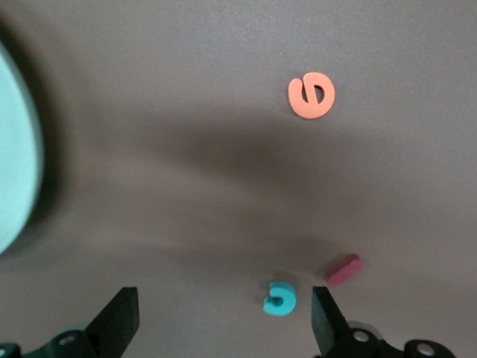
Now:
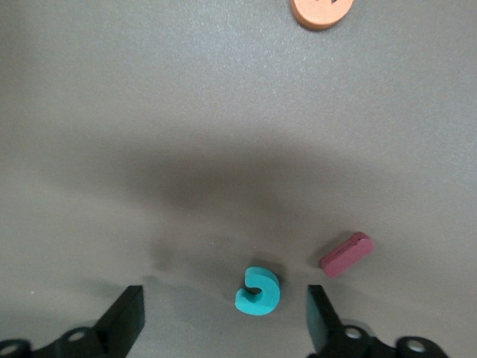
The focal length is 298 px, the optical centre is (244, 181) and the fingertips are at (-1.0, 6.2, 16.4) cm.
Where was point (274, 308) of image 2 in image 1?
[292, 310]
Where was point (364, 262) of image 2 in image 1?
[357, 277]
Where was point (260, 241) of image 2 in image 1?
[279, 262]
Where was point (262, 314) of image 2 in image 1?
[283, 315]
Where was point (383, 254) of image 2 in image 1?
[372, 270]
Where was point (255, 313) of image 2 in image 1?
[278, 313]
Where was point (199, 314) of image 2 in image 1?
[238, 315]
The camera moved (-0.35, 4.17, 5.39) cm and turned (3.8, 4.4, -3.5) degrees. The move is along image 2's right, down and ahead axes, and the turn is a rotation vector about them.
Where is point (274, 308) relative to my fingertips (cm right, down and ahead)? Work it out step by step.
Match in image 1: (292, 310)
Lens distortion: small
Corrected for the turn = (292, 310) rotated by (-3.8, -4.4, 3.5) degrees = (261, 335)
Shift in y = 335 - 308 = 27 px
Pixels from centre = 335 - 181 = 154 px
Depth = (focal length * move down - pixels from centre * move ahead) / shift = (298 * 4.17 - 154 * 5.39) / 27 = (1242.66 - 830.06) / 27 = 412.6 / 27 = 15.3 cm
Right of the camera = (x - centre x) * depth / focal length = (274 - 244) * 15.3 / 298 = 1.5 cm
Down from the camera = (y - centre y) * depth / focal length = (308 - 181) * 15.3 / 298 = 6.5 cm
From the fingertips = (right, down, depth) - fingertips = (1.5, 6.5, 15.3) - (-1.0, 6.2, 16.4) = (2.5, 0.3, -1.1) cm
Between the fingers? maybe
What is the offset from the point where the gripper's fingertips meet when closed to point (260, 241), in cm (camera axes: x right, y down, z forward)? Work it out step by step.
Match in image 1: (279, 262)
Lens distortion: small
Corrected for the turn = (279, 262) rotated by (-3.8, -4.4, 3.5) degrees = (251, 284)
Shift in y = 284 - 241 = 43 px
Pixels from centre = 284 - 181 = 103 px
Depth = (focal length * move down - pixels from centre * move ahead) / shift = (298 * 4.17 - 103 * 5.39) / 43 = (1242.66 - 555.17) / 43 = 687.49 / 43 = 16.0 cm
Right of the camera = (x - centre x) * depth / focal length = (260 - 244) * 16.0 / 298 = 0.9 cm
Down from the camera = (y - centre y) * depth / focal length = (241 - 181) * 16.0 / 298 = 3.2 cm
From the fingertips = (right, down, depth) - fingertips = (0.9, 3.2, 16.0) - (-1.0, 6.2, 16.4) = (1.9, -3.0, -0.4) cm
Between the fingers? no
